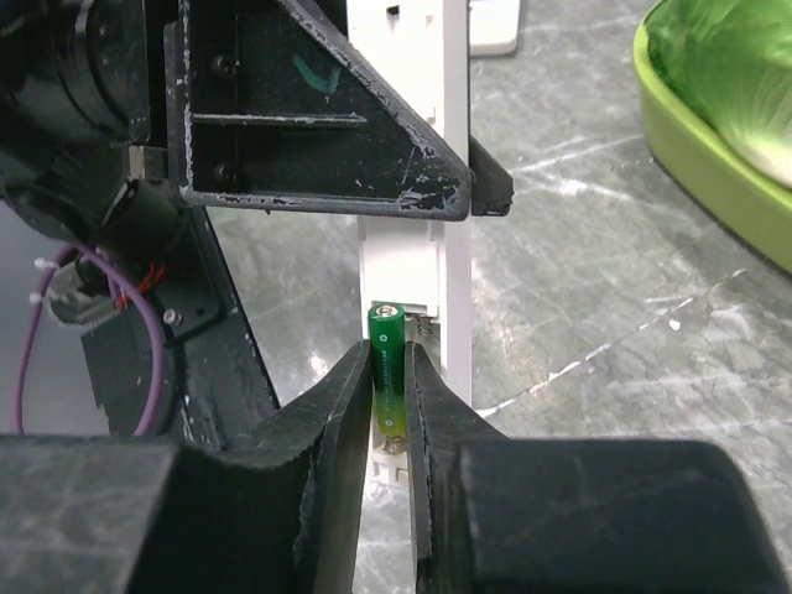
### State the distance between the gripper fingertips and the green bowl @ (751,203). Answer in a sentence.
The green bowl @ (751,203) sits 0.249 m from the gripper's fingertips.

